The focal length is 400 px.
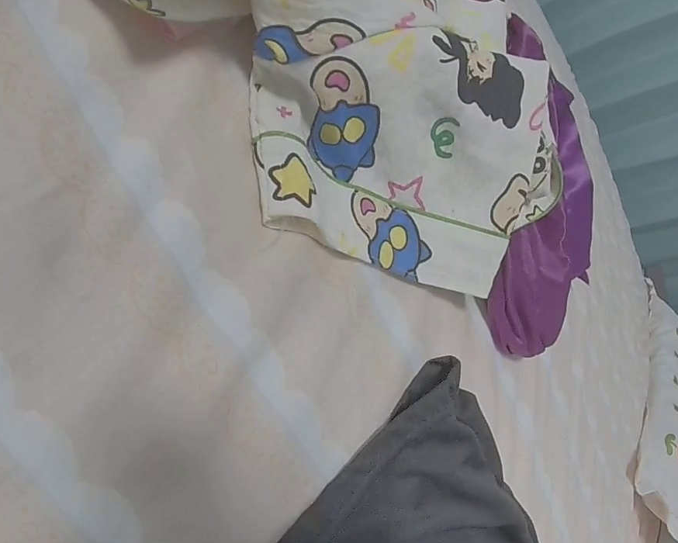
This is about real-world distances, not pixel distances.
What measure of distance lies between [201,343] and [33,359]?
0.06 metres

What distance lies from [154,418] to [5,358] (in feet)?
0.16

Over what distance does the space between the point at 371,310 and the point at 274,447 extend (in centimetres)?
8.3

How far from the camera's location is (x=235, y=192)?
163mm

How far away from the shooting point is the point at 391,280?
0.695ft

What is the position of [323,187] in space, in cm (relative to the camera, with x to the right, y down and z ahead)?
(-0.7, -3.8, 18.7)

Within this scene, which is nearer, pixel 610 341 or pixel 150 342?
pixel 150 342

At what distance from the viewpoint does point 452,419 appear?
0.19 metres

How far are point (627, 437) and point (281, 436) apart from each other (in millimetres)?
655

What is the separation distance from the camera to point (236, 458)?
13.0 centimetres

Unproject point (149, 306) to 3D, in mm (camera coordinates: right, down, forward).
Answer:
(-63, 10, 127)

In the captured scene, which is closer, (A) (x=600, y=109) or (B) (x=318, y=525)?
(B) (x=318, y=525)

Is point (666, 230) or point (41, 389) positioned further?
point (666, 230)

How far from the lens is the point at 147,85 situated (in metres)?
0.15

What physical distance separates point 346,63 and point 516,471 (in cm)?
28.1

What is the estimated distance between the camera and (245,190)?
0.547 ft

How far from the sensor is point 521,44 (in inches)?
11.05

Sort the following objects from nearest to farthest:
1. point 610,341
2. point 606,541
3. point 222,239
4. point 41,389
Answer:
point 41,389, point 222,239, point 606,541, point 610,341

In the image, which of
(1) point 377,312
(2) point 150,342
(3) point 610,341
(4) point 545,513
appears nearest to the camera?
(2) point 150,342

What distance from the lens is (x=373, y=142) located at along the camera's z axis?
0.20 metres

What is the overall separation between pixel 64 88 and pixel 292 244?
106 mm

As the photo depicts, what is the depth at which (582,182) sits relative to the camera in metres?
0.29

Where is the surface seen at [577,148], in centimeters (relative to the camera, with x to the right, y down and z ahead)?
(18.2, -10.4, 29.0)
